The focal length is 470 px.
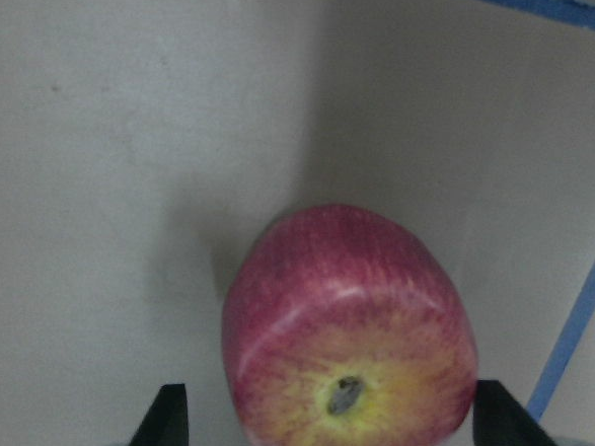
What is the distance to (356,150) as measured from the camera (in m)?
0.160

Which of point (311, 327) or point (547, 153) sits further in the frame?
point (547, 153)

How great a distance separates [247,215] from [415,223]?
0.061 meters

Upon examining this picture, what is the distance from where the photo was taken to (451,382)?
0.121 metres

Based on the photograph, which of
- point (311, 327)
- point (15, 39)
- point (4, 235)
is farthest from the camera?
point (4, 235)

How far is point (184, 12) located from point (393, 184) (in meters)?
0.087

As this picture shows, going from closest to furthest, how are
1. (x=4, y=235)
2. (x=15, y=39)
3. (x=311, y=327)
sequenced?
(x=311, y=327) < (x=15, y=39) < (x=4, y=235)

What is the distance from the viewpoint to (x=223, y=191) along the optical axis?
16.0cm

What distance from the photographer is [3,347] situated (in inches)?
6.73

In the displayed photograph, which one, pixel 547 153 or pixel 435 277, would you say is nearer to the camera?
pixel 435 277

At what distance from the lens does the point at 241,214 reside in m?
0.163

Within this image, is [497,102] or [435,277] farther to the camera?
[497,102]

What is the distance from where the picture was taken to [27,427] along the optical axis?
18.4cm

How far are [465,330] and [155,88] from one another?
11.5 cm

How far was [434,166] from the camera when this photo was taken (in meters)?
0.165

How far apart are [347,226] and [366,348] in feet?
0.127

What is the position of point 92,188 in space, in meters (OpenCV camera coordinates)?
(-0.068, -0.012, 0.154)

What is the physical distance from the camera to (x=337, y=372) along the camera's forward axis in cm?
11.5

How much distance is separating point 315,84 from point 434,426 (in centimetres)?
10.6

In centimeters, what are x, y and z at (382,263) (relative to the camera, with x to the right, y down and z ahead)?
(2.2, 1.0, 12.0)

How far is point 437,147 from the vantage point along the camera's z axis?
163 mm

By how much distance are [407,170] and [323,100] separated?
0.127ft

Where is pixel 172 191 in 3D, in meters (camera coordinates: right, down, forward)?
(-0.042, -0.011, 0.158)
